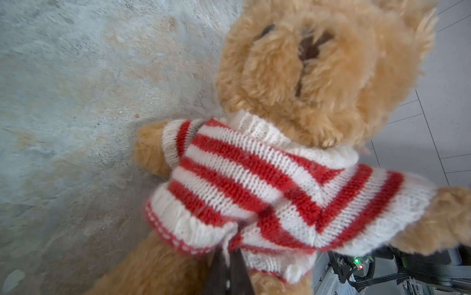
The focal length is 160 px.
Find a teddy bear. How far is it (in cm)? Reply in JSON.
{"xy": [268, 189], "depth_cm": 7.6}
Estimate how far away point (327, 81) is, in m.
0.083
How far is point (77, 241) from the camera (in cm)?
10.7
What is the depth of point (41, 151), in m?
0.106
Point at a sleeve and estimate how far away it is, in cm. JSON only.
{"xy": [180, 130], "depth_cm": 11.4}
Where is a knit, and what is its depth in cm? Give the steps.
Position in the image: (285, 200)
Edge pixels: (263, 271), (304, 146)
Size in pixels = √((304 - 263)² + (271 - 146)²) = 132 px
Physical size ≈ 6.6 cm
Distance from the camera = focal length · physical size / size in pixels = 160 · 6.6 / 132 = 8.0 cm
